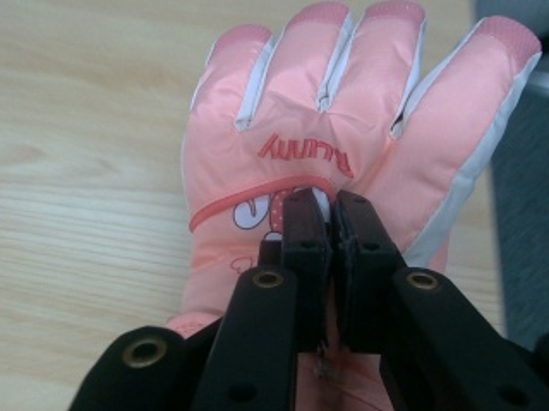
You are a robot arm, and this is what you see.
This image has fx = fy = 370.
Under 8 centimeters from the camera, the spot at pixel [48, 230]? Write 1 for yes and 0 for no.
0

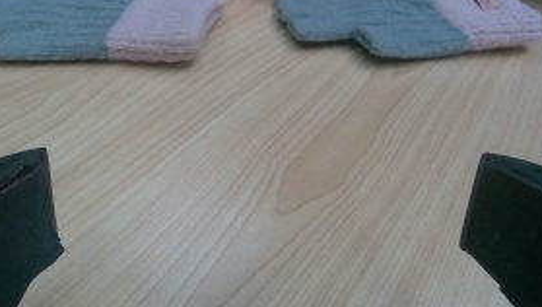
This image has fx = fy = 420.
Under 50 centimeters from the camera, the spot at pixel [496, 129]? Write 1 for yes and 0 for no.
1

